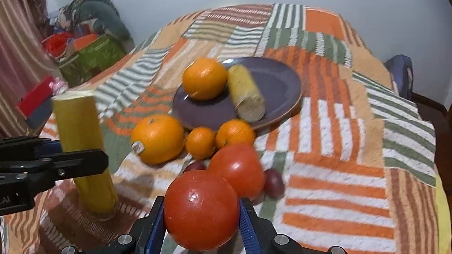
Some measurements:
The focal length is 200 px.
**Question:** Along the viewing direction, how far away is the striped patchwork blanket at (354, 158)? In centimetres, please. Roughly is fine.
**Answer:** 16

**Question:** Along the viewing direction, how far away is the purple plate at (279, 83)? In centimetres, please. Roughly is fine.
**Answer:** 25

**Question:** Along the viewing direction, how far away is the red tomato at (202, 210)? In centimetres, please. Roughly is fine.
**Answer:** 9

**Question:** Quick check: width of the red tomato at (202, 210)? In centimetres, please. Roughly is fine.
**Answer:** 4

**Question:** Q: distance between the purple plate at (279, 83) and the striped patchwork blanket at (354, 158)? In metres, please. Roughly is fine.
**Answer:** 0.15

